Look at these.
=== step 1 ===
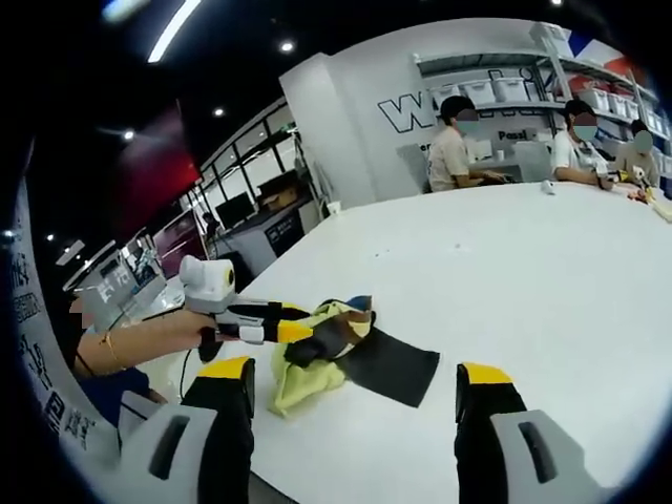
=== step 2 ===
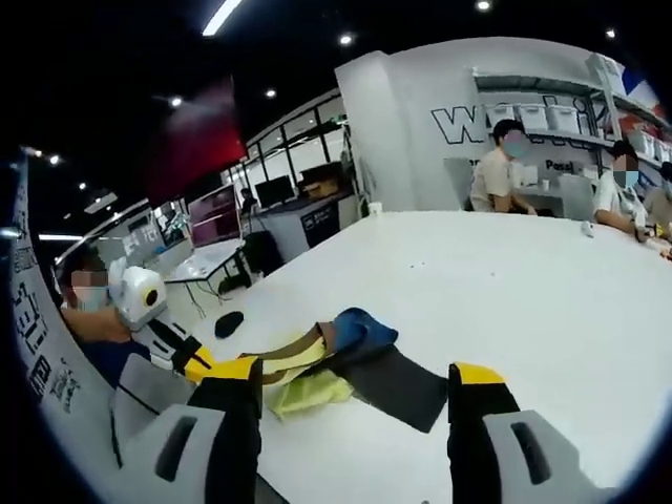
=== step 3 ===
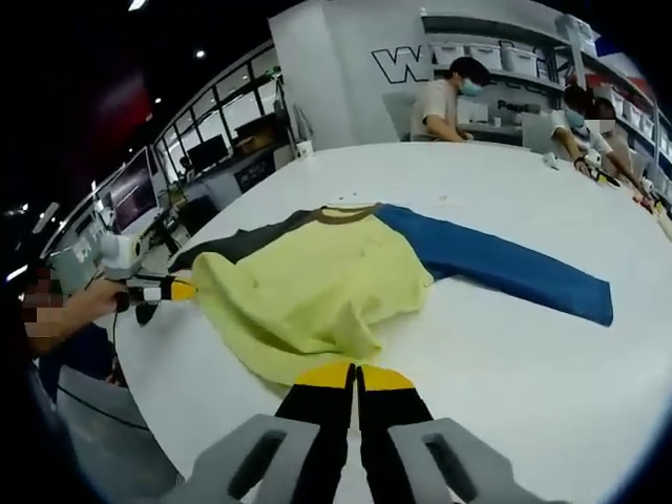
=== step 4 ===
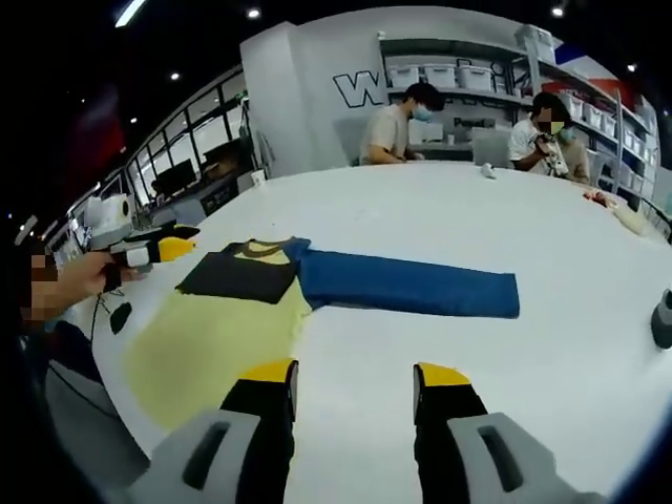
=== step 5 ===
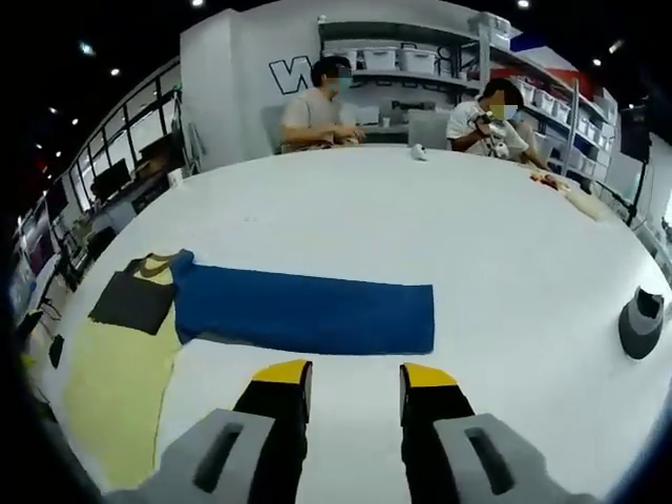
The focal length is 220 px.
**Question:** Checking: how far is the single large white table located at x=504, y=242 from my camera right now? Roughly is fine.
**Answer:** about 32 centimeters

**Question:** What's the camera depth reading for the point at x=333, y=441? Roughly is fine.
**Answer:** about 14 centimeters

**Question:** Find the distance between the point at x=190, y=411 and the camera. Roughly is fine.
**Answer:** about 15 centimeters

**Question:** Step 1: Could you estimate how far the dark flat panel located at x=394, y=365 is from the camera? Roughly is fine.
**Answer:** about 31 centimeters

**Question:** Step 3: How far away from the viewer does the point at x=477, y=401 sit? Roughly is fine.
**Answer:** about 15 centimeters

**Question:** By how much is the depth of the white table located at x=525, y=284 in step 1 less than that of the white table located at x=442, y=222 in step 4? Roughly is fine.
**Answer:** 12 centimeters

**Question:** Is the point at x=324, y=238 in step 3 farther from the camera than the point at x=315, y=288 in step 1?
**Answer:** no

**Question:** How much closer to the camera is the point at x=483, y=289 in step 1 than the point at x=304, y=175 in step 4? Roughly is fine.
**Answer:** 68 centimeters

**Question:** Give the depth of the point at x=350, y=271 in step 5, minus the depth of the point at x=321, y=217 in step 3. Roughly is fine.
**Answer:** -15 centimeters

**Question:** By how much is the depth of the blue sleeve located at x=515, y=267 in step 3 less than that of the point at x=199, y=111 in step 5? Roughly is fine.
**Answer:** 137 centimeters

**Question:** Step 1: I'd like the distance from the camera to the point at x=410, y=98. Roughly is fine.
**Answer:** about 203 centimeters

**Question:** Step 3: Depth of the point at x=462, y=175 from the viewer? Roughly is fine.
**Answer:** about 49 centimeters

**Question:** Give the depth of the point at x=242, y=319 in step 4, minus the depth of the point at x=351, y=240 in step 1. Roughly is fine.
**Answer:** -52 centimeters

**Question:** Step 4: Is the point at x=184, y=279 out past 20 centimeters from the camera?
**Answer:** yes

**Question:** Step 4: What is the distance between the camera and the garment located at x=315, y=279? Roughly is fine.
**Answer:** about 35 centimeters

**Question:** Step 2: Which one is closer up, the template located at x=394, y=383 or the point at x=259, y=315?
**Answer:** the template located at x=394, y=383

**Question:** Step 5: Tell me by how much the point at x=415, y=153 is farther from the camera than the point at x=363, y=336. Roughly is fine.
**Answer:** about 48 centimeters

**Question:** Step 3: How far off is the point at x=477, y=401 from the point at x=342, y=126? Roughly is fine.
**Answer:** about 269 centimeters

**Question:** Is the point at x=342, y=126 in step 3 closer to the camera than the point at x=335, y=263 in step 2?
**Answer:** no

